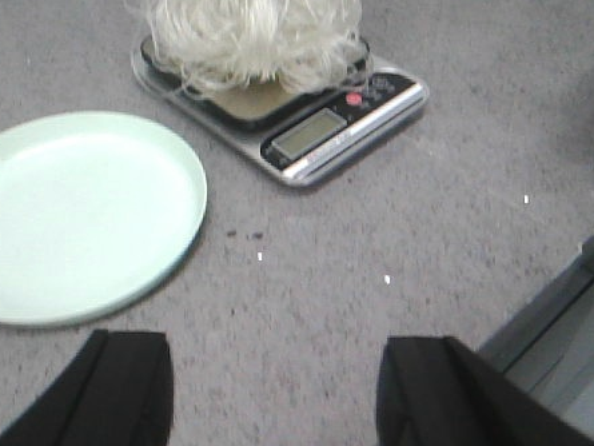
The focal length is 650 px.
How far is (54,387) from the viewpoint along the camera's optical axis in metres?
0.093

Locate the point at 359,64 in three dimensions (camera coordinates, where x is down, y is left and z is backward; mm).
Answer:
(-120, -47, -497)

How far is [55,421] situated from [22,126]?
43.0 centimetres

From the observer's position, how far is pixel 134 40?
0.585 metres

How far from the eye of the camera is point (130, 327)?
37.6 centimetres

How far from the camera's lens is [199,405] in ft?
1.128

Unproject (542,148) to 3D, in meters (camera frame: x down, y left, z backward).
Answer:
(-0.053, -0.174, -0.472)

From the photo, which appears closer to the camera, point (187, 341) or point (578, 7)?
point (187, 341)

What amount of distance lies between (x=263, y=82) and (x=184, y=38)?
0.207 ft

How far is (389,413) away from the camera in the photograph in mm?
105

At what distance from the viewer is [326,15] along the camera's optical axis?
1.527 ft

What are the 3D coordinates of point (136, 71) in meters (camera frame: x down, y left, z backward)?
(-0.120, 0.127, -0.517)

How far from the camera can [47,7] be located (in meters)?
0.629

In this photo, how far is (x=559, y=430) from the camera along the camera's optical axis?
0.269 feet

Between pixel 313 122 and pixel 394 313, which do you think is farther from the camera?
pixel 313 122

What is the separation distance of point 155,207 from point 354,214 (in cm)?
13.3

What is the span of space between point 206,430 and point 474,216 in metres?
0.217

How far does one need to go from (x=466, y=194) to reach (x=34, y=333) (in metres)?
0.286

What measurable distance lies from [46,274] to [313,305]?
16.5 centimetres

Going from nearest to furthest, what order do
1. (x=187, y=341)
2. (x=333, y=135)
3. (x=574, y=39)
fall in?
(x=187, y=341) < (x=333, y=135) < (x=574, y=39)

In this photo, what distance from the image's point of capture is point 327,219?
1.412 ft

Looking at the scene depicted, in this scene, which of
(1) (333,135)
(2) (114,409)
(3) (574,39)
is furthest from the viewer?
(3) (574,39)

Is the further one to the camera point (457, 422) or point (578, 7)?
point (578, 7)
